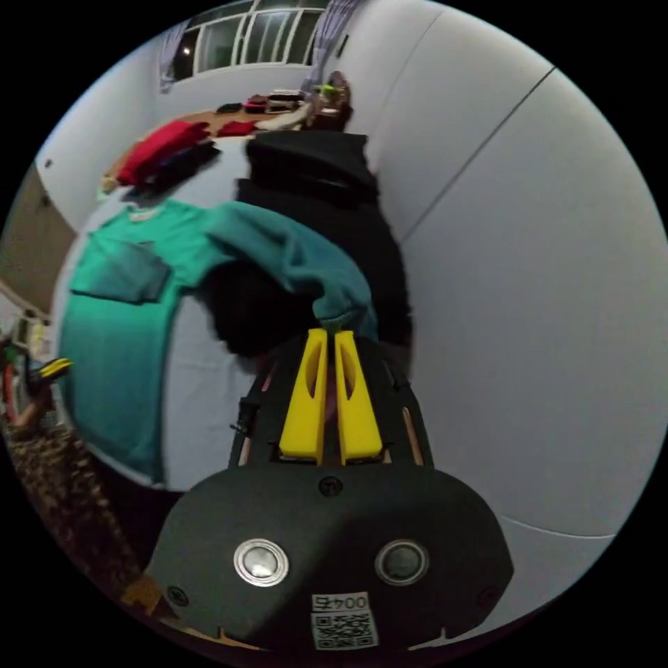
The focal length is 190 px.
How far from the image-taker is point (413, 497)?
41mm

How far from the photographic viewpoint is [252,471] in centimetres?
4.7

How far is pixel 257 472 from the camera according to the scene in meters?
0.046

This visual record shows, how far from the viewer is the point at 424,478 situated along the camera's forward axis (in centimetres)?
4.5

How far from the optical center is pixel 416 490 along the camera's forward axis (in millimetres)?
42

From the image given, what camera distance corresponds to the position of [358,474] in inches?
1.85

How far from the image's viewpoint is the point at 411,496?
41mm

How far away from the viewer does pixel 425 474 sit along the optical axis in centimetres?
4.6

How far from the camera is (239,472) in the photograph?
0.046m
